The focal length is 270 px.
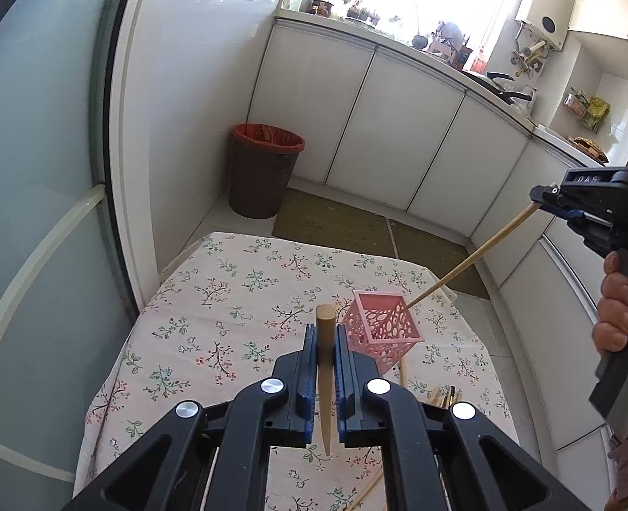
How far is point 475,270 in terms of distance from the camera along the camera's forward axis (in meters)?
1.203

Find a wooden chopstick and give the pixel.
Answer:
(326, 376)

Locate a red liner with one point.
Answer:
[254,139]

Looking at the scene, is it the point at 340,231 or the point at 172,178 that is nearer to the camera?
the point at 172,178

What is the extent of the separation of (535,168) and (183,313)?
4.331 ft

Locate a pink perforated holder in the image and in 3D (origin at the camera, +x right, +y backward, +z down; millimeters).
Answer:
[384,327], at (98, -367, 101)

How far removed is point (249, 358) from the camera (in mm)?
325

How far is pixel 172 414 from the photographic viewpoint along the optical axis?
61mm

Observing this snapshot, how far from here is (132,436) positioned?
0.197 meters

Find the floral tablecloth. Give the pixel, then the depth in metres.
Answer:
[239, 314], 0.372 metres

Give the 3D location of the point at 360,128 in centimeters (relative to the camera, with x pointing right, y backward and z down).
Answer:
(17.9, -100.6, -50.9)

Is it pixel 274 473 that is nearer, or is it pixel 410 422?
pixel 410 422

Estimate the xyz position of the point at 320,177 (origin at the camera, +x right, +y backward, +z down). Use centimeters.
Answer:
(2.5, -116.7, -34.1)

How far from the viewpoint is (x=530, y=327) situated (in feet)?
2.442

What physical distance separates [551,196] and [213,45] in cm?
70.0

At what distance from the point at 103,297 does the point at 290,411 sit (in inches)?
12.20

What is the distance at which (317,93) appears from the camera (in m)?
0.927

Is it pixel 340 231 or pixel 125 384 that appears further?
pixel 340 231

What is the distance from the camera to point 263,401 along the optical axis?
0.069 metres

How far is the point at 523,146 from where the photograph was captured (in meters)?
0.913

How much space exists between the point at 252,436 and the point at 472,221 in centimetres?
143.5
